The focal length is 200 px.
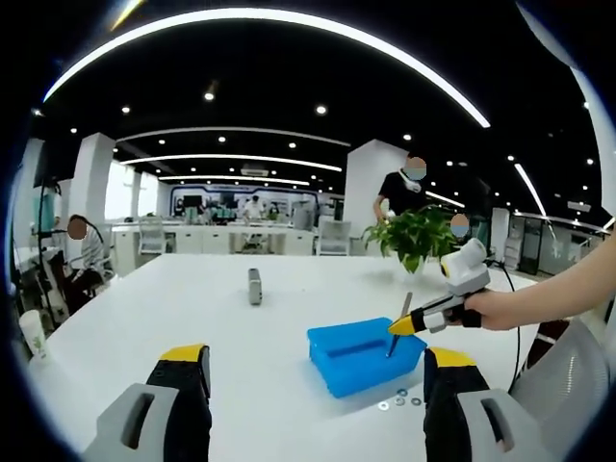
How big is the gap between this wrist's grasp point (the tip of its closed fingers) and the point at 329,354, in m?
0.233

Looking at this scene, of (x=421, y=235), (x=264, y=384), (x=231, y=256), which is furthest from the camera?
(x=231, y=256)

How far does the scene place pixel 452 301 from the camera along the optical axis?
0.247 m

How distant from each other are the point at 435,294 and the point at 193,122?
13.529 feet

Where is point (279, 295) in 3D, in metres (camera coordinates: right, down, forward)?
(-0.118, 0.128, 0.583)

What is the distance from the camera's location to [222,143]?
379.7 centimetres

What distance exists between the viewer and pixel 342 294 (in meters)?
0.632

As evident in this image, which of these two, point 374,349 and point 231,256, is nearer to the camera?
point 374,349

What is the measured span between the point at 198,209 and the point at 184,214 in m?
0.464

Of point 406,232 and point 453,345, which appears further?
point 406,232

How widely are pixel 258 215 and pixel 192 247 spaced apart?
2.931 meters

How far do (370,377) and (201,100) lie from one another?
3502 millimetres

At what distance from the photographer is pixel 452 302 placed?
244mm

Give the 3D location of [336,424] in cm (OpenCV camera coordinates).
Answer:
(2.0, 20.5, 17.5)

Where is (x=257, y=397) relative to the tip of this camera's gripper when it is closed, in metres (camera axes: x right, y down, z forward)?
(-0.085, 0.133, 0.091)

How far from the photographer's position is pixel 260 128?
3.171 m

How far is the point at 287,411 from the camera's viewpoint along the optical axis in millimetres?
192

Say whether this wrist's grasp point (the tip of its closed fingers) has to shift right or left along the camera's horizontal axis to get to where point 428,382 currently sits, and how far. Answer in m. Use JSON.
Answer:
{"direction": "right", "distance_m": 0.051}

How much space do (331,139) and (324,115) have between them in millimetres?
846

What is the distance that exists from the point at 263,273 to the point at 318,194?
4765 millimetres

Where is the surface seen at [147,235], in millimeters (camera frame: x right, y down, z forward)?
(-2330, -222, 2021)

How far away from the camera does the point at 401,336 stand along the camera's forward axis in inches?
12.70

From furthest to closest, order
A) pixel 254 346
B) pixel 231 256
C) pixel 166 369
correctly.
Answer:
pixel 231 256
pixel 254 346
pixel 166 369

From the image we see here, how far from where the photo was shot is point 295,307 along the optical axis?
0.510m

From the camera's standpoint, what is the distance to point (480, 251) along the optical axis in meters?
0.223

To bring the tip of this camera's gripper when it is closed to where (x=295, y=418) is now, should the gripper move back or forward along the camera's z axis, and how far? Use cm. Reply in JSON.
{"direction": "forward", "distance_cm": 6.7}

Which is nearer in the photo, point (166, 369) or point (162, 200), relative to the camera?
point (166, 369)
